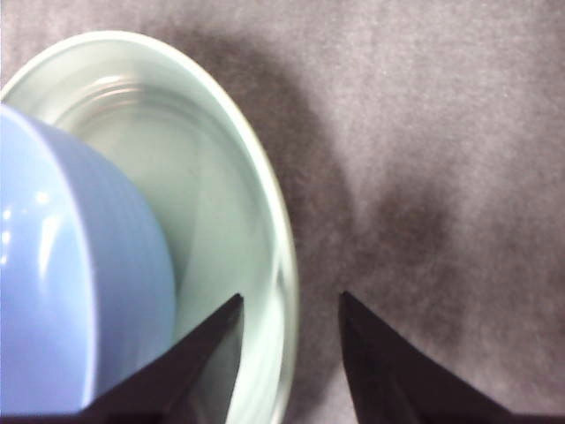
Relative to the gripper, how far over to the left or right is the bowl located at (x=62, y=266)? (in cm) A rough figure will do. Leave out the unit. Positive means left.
10
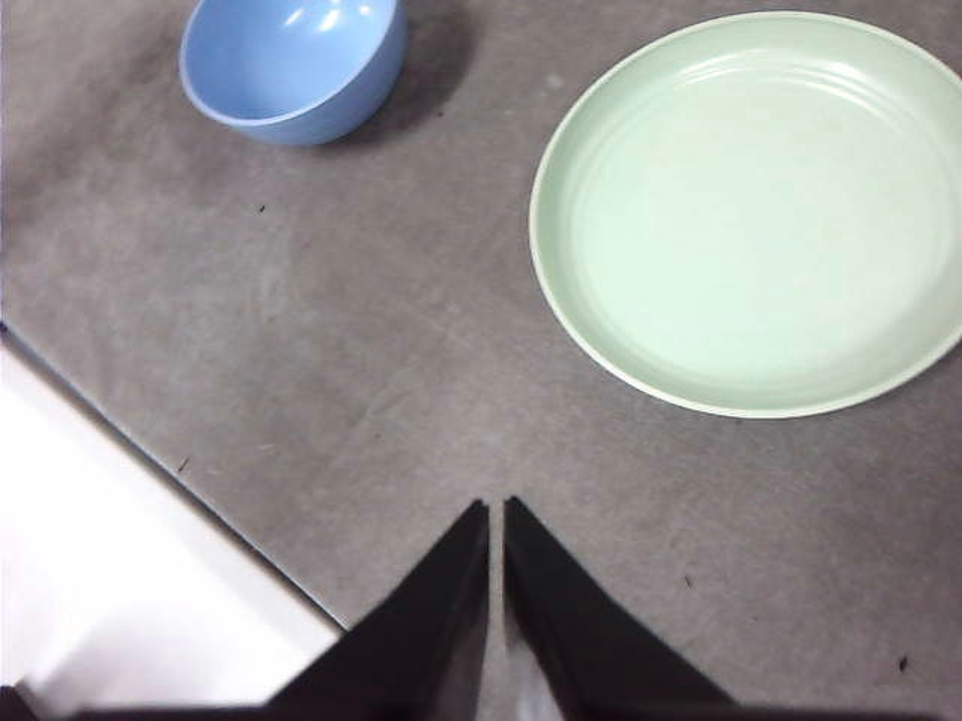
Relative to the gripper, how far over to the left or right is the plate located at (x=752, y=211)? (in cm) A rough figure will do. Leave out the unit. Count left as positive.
-12
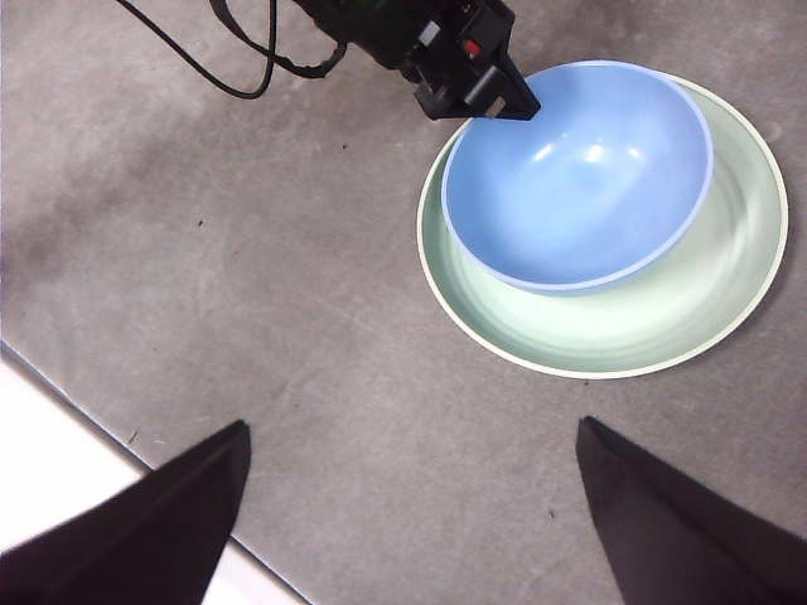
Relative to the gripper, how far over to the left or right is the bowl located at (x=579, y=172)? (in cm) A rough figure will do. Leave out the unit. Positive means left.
-10
